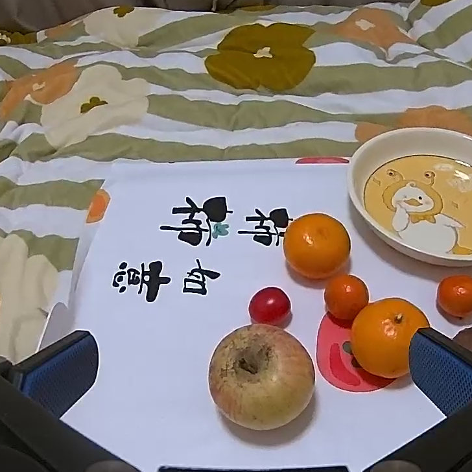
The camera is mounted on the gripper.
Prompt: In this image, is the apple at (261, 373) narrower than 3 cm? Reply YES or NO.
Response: NO

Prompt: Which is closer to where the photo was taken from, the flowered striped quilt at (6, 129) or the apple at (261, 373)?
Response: the apple

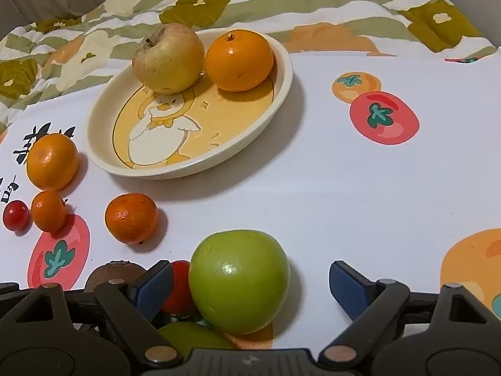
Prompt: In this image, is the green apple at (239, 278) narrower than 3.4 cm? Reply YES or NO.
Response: NO

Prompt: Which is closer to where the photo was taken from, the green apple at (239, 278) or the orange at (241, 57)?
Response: the green apple

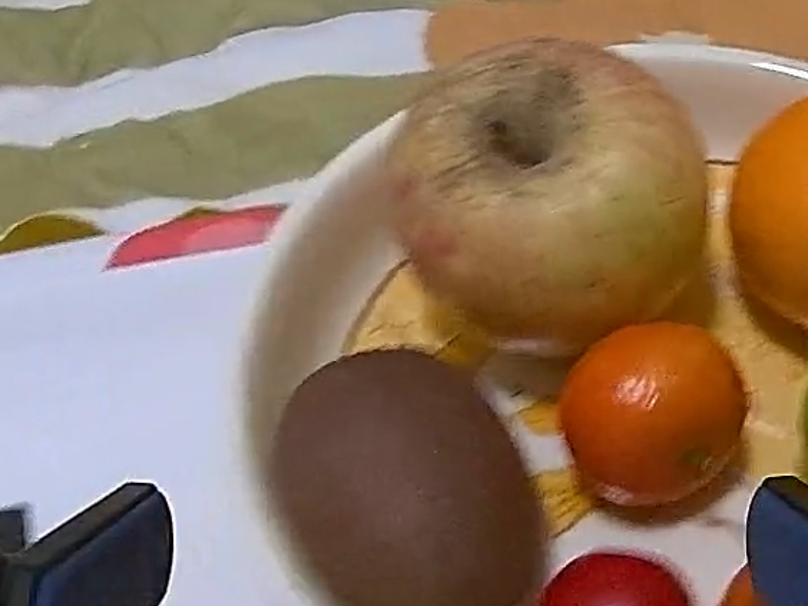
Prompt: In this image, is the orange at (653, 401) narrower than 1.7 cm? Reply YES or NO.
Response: NO

